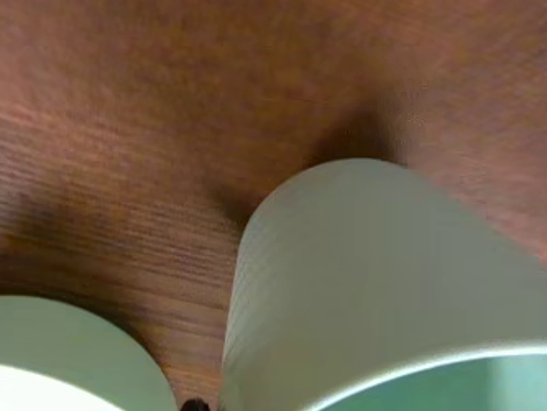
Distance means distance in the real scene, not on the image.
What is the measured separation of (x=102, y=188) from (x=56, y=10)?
4.9cm

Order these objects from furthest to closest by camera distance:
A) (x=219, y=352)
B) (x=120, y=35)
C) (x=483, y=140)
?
1. (x=219, y=352)
2. (x=483, y=140)
3. (x=120, y=35)

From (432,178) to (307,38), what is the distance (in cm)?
5.5

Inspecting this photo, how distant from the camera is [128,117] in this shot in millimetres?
147

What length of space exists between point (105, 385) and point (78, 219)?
0.053 m

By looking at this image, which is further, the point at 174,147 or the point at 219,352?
the point at 219,352

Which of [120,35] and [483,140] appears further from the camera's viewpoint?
[483,140]

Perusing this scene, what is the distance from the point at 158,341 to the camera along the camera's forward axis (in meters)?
0.176

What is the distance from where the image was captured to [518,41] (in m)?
0.149

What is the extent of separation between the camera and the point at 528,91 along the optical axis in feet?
0.508

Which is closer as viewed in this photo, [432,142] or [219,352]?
[432,142]

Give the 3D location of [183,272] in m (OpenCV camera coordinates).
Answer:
(-0.029, 0.021, 0.167)

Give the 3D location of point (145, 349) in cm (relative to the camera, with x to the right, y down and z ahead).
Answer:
(-4.3, 4.8, 17.3)

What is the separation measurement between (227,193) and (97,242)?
0.142ft

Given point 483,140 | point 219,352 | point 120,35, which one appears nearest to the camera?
point 120,35

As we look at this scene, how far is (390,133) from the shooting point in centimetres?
15.6

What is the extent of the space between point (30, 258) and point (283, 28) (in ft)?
0.334

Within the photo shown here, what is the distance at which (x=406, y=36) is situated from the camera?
14.6 centimetres

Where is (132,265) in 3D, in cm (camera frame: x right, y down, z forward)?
(-4.5, 1.9, 16.5)

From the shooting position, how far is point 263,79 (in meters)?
0.146

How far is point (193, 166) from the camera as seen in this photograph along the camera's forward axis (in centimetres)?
15.4

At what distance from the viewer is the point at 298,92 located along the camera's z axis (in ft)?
0.488

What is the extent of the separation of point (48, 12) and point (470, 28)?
0.109 m
